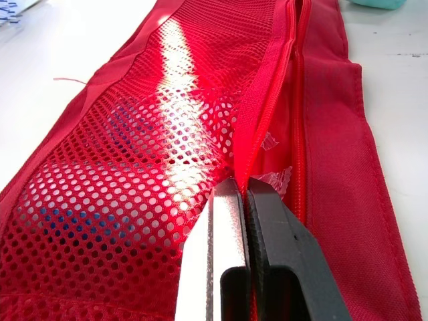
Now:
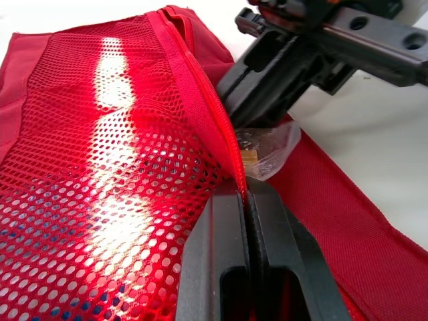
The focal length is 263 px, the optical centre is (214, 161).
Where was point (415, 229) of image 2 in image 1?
out of view
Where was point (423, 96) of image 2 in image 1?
out of view
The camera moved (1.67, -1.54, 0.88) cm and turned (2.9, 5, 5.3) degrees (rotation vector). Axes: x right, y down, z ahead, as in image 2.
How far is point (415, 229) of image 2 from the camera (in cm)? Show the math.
Match in image 1: out of view, so can't triangulate
Estimated depth ≈ 10.0 cm
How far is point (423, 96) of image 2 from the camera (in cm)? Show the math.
Match in image 1: out of view, so can't triangulate
Estimated depth ≈ 14.9 cm
